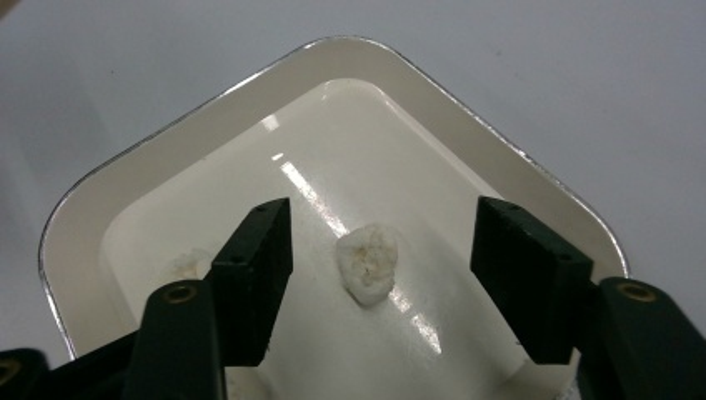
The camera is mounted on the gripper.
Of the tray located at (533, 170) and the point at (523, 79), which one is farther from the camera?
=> The point at (523, 79)
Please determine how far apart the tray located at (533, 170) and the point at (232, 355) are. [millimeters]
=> 106 mm
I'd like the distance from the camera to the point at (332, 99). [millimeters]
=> 162 mm
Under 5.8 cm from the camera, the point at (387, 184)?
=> No
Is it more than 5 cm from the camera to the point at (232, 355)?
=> Yes
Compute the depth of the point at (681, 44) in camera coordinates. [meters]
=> 0.168 m
